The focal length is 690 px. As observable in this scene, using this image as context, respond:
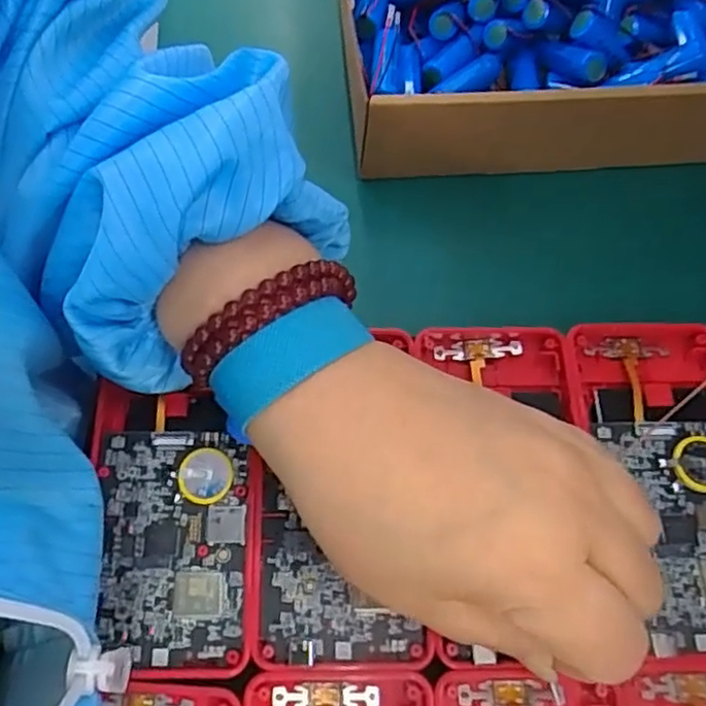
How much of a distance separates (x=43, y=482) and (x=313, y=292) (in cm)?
9.4

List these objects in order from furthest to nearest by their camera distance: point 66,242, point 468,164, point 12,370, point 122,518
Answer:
point 468,164 → point 122,518 → point 66,242 → point 12,370

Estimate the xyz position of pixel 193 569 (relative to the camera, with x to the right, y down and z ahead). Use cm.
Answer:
(-5.7, 7.7, 24.9)

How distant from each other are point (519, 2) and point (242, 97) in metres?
0.208

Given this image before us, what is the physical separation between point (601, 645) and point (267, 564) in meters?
0.114

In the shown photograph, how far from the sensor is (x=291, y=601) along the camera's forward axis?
249 mm

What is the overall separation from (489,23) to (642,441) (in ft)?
0.681

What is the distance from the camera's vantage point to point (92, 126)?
0.190 metres

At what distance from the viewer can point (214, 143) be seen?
18.6 centimetres

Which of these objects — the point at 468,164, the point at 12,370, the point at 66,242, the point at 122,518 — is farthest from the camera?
the point at 468,164

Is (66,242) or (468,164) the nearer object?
(66,242)

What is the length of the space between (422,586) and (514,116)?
204mm

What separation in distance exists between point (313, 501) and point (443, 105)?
180 mm

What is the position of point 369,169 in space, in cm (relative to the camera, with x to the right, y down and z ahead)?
(0.8, -8.8, 32.7)

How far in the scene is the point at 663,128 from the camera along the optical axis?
0.317 meters

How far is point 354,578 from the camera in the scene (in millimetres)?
202

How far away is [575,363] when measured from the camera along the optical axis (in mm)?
285

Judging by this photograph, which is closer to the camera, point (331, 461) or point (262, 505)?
point (331, 461)

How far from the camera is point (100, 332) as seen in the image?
0.207 meters

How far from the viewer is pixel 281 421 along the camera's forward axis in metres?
0.200

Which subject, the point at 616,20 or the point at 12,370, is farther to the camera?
the point at 616,20

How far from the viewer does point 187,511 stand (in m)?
0.255

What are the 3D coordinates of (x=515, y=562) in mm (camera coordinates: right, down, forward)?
(41, 53, 181)
